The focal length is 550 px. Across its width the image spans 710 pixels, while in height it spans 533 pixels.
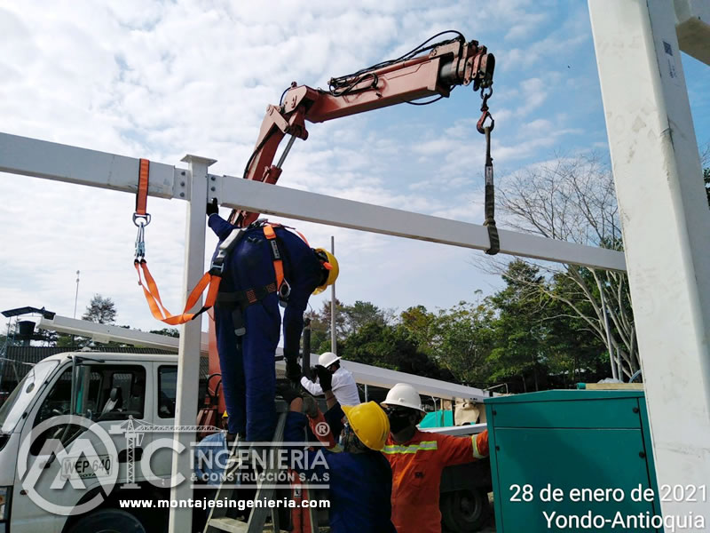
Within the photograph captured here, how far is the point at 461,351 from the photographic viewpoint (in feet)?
79.7

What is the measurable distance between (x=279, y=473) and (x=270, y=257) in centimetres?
117

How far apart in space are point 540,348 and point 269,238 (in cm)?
2060

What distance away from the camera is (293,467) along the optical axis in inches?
115

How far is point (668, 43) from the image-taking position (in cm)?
161

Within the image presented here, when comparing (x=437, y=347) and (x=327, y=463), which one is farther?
(x=437, y=347)

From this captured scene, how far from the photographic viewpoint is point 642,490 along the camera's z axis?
276 centimetres

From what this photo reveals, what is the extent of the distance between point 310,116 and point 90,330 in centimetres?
386

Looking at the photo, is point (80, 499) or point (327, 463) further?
point (80, 499)

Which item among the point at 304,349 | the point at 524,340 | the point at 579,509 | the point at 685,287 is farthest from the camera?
the point at 524,340

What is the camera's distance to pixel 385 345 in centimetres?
2667

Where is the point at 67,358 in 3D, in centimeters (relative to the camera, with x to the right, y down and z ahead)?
(-254, 81, 483)

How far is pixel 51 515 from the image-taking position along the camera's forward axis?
14.3ft

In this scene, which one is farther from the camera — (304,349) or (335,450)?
(304,349)

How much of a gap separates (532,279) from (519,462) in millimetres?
15290

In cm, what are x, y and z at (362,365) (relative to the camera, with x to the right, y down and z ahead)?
(12, 157, 866)

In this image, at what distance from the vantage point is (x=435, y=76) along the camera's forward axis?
17.2 ft

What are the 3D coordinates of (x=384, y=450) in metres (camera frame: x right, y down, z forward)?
(0.22, 1.35, 4.01)

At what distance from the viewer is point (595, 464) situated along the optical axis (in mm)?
2924

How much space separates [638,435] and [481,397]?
22.4ft

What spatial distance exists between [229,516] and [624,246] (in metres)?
2.58

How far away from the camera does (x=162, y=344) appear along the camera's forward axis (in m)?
6.89

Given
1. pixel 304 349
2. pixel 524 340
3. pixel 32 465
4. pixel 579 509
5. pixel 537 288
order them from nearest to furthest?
pixel 579 509 → pixel 32 465 → pixel 304 349 → pixel 537 288 → pixel 524 340
